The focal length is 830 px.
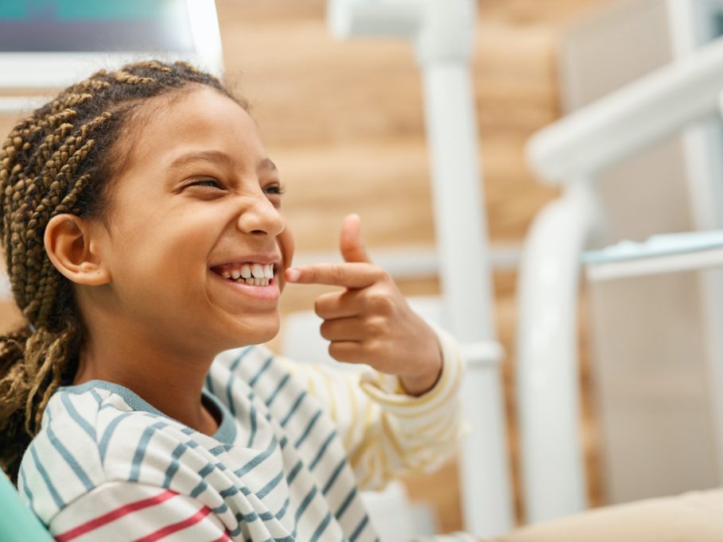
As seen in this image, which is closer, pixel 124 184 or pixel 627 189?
pixel 124 184

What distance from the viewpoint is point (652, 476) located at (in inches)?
71.3

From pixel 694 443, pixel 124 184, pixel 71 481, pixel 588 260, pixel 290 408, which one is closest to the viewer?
pixel 71 481

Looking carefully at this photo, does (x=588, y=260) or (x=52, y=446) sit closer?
(x=52, y=446)

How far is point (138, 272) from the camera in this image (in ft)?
1.96

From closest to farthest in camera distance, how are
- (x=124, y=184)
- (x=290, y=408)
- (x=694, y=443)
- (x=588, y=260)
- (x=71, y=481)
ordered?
1. (x=71, y=481)
2. (x=124, y=184)
3. (x=290, y=408)
4. (x=588, y=260)
5. (x=694, y=443)

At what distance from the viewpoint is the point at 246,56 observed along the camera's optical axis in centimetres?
167

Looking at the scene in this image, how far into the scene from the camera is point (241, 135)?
2.08ft

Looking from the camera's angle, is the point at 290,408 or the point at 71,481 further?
the point at 290,408

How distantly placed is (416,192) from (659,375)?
0.64m

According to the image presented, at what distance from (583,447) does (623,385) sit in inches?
7.0

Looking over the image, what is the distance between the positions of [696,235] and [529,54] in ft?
3.47

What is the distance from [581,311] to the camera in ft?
6.31

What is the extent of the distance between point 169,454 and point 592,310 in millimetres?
1523

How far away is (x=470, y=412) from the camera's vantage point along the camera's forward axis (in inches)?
45.4

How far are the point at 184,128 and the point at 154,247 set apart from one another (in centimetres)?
9

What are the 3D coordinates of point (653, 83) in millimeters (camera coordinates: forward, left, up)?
(1111, -388, 249)

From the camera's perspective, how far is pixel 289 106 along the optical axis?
169cm

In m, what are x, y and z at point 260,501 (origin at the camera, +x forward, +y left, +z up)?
(0.57, 0.07, -0.16)

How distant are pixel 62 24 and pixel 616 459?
1.48 metres

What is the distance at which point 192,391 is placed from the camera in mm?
657

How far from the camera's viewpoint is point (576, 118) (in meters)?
1.21

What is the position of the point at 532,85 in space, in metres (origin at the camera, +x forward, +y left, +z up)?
(1.91, -0.39, 0.42)
